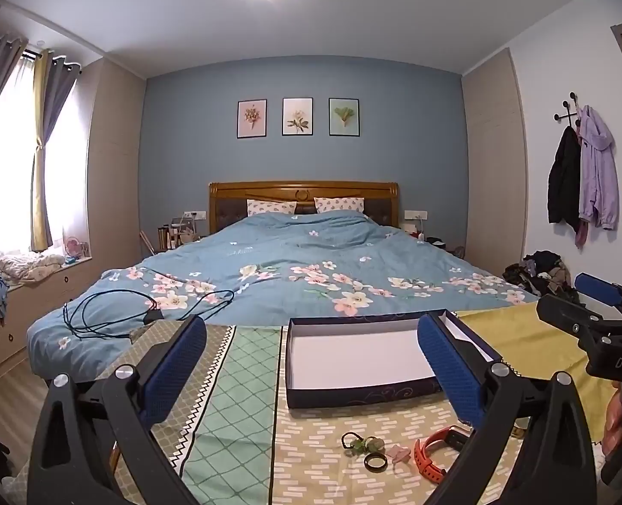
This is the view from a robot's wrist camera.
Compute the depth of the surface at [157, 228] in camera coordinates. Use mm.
About 2529 millimeters
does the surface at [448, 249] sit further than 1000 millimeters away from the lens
Yes
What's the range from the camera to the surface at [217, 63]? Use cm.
About 217 centimeters
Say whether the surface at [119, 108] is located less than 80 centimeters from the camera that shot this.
No
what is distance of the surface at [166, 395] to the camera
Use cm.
About 7 centimeters
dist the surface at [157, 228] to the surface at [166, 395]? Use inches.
About 117 inches
